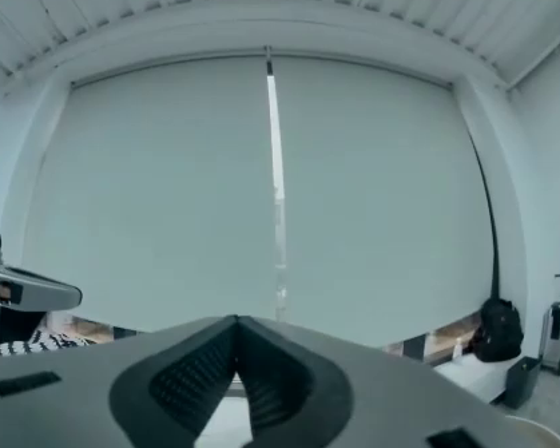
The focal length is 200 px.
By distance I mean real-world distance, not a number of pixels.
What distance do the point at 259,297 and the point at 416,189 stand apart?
1123mm

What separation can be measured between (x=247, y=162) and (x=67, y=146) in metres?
1.336

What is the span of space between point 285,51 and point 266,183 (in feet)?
3.627

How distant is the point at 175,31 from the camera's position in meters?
0.965

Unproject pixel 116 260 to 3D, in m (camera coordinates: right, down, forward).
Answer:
(-0.839, 0.201, 0.840)

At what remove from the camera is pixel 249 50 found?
1.200 metres

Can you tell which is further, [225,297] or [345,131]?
[345,131]

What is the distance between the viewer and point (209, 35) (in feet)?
3.468

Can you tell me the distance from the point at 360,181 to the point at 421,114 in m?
0.936

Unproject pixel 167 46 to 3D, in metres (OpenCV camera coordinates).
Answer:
(-0.777, -1.334, 1.041)

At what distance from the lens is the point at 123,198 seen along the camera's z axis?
90.0cm

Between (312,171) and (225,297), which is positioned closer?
(225,297)

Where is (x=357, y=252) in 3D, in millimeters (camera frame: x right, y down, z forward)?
(396, 142, 1024)

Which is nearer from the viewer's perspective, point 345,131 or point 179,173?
point 179,173

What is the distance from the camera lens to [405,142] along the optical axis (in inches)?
48.68

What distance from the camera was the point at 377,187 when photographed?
1.120 m

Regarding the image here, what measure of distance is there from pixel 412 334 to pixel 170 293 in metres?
1.319

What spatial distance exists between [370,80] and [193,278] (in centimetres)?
180.1

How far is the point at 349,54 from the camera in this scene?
131.7 cm

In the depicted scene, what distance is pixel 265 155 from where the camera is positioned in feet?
3.448

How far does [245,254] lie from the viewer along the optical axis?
3.088ft
